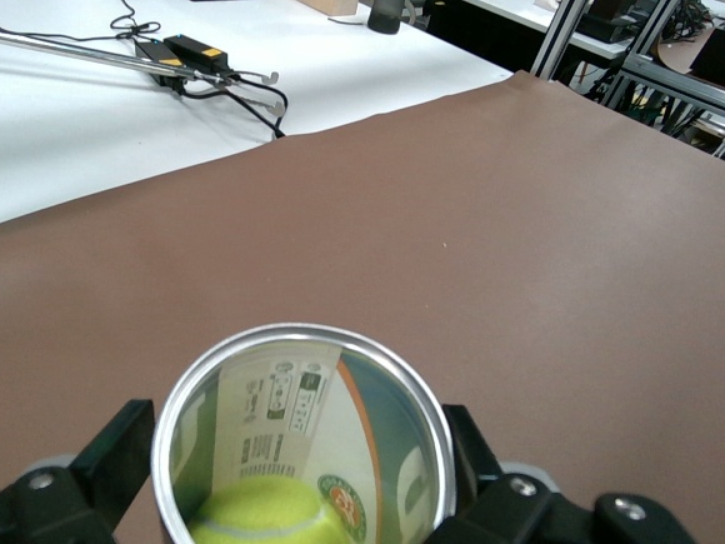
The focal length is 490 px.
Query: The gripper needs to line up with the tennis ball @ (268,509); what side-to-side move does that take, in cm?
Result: It's 1.3 cm left.
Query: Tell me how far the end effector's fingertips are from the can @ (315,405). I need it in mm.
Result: Looks like 10 mm.
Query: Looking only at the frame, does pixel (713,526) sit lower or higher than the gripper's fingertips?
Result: In the frame, pixel (713,526) appears lower than the gripper's fingertips.
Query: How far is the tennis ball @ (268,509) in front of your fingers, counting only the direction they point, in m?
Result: 0.014 m or so.
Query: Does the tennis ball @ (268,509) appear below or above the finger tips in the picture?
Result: In the picture, the tennis ball @ (268,509) is below the finger tips.
